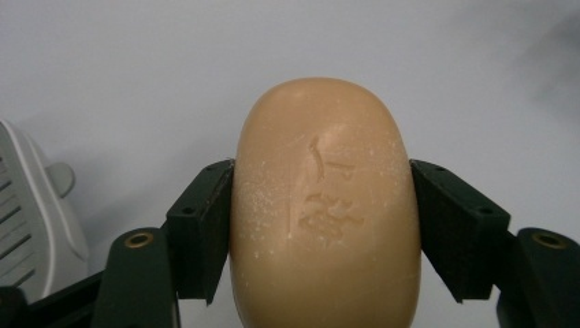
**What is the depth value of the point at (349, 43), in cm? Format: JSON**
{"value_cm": 25.5}

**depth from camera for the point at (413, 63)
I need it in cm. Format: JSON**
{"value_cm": 24.6}

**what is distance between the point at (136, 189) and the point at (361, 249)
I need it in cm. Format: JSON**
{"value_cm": 16.0}

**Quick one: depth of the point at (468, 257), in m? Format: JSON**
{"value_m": 0.068}

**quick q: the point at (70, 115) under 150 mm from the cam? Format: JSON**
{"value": false}

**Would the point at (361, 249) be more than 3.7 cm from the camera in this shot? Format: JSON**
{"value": true}

